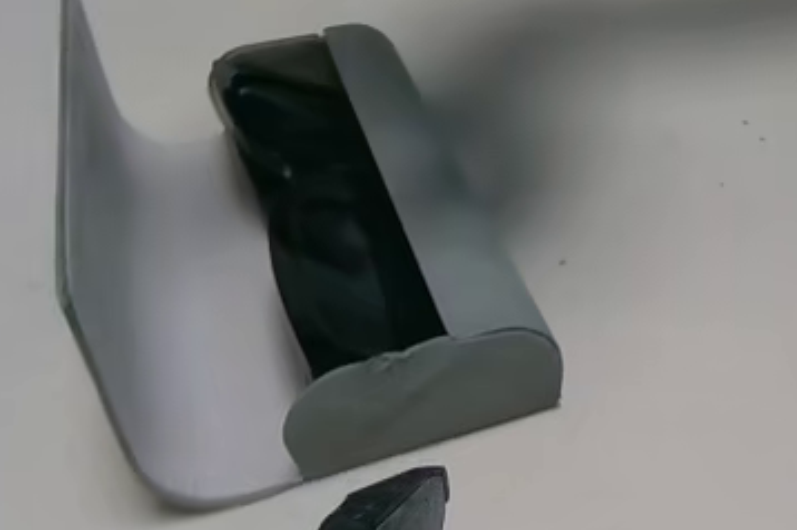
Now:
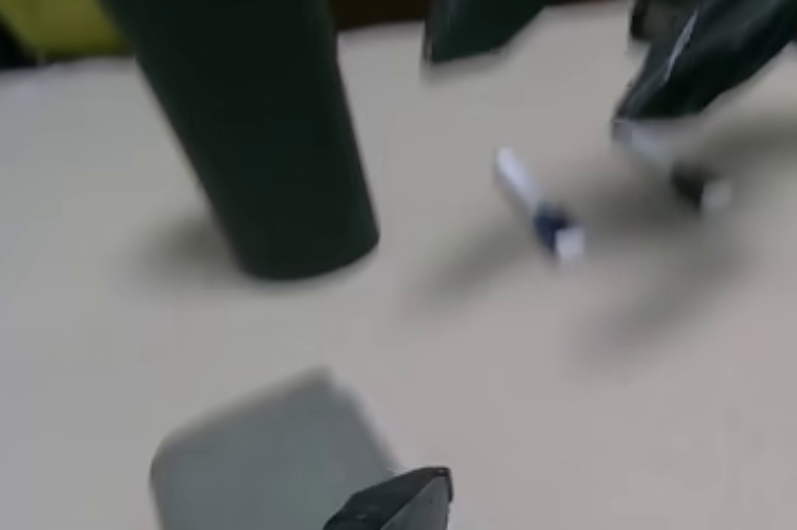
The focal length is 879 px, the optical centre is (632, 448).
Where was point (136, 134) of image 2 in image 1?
out of view
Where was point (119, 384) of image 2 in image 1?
[172, 26]
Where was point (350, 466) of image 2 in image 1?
[383, 86]
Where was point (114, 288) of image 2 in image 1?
out of view
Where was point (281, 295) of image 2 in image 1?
out of view
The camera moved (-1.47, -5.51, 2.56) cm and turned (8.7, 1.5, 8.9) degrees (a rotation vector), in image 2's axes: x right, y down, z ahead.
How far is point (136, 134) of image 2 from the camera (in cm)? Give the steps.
In image 1: out of view, so can't triangulate
Estimated depth ≈ 52.9 cm
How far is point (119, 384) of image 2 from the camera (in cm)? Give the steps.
In image 1: (172, 26)
Lens distortion: small
Without the rotation = (172, 26) rotated by (-8.7, -1.5, -8.9) degrees = (120, 248)
Parallax in y = 248 − 384 = -136 px
Pixels from centre = 248 − 448 = -200 px
Depth = (focal length × move down − pixels from centre × move ahead) ÷ parallax = (879 × (-5.51) − (-200) × 2.56) ÷ (-136) = (-4843.29 − (-512)) ÷ (-136) = -4331.29 ÷ (-136) = 31.8 cm
